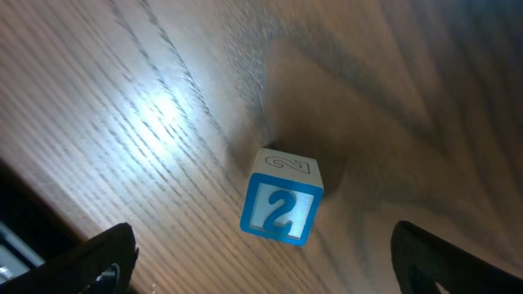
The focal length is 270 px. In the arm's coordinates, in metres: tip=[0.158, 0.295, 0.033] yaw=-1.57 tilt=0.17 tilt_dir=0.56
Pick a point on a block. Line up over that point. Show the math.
Block: pixel (286, 186)
Going straight down, the gripper lands at: (262, 218)
Error right in the picture ≈ 0.009 m
Error up in the picture ≈ 0.016 m
Picture right, in the arm's axes = (cos(yaw), sin(yaw)) = (cos(-1.57), sin(-1.57)) = (0.001, -1.000)
Picture up, in the arm's axes = (-sin(yaw), cos(yaw)) = (1.000, 0.001)
Move = error right * picture right + error up * picture up = 0.009 * (0.001, -1.000) + 0.016 * (1.000, 0.001) = (0.016, -0.009) m
Goal = tip + move = (0.158, 0.295) + (0.016, -0.009) = (0.174, 0.286) m
Length of the move = sqrt(0.016^2 + (-0.009)^2) = 0.018 m
Lined up already (within 0.02 m)? 0.018 < 0.02, so yes
